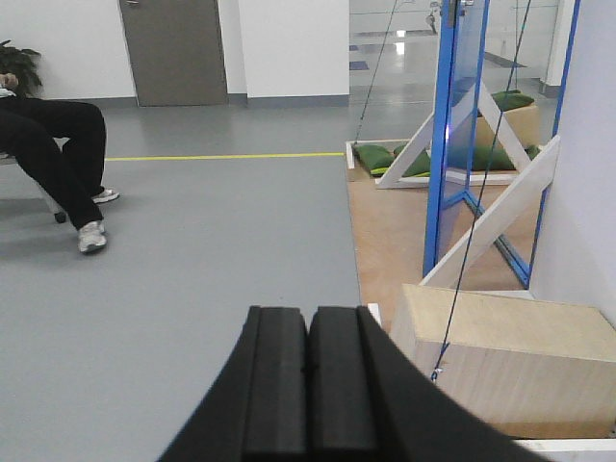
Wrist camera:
- range to the spot at pixel (x=157, y=180): 2.99 meters
- viewer distance to the spot at pixel (x=370, y=200): 2.50 meters
- the spot at pixel (x=370, y=200) ↔ the spot at pixel (x=25, y=105) distance: 1.72 meters
- nearest to cam (the spot at pixel (x=416, y=146)|the spot at pixel (x=190, y=162)): the spot at pixel (x=416, y=146)
- closer: the spot at pixel (x=136, y=249) or the spot at pixel (x=194, y=335): the spot at pixel (x=194, y=335)
- the spot at pixel (x=25, y=105) camera distance: 2.24 meters
